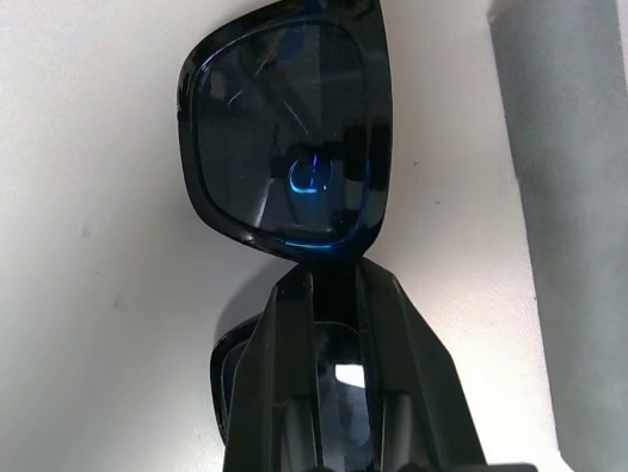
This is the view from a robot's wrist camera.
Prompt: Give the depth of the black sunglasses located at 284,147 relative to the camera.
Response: I'd say 5 in.

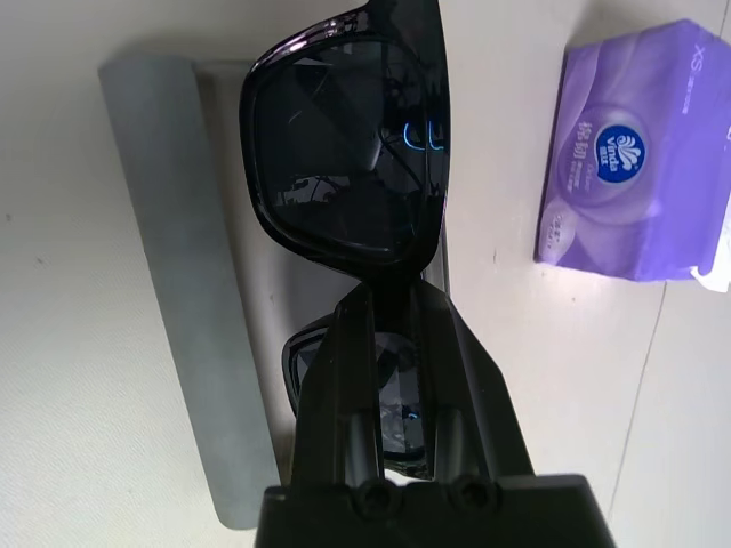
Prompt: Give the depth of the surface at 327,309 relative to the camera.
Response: I'd say 7 in.

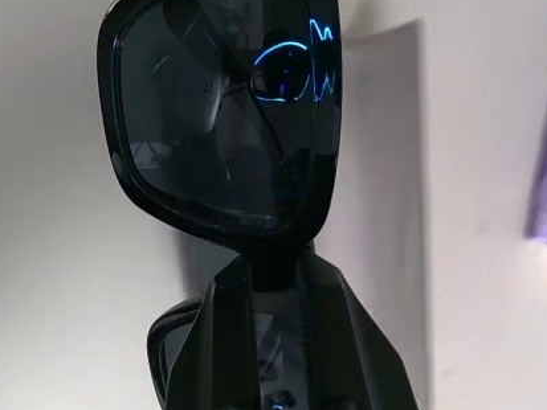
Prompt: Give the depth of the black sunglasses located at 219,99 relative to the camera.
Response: I'd say 5 in.

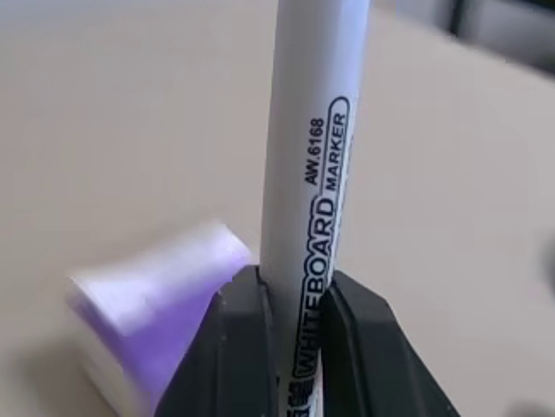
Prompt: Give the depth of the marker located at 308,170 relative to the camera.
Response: I'd say 4 in.

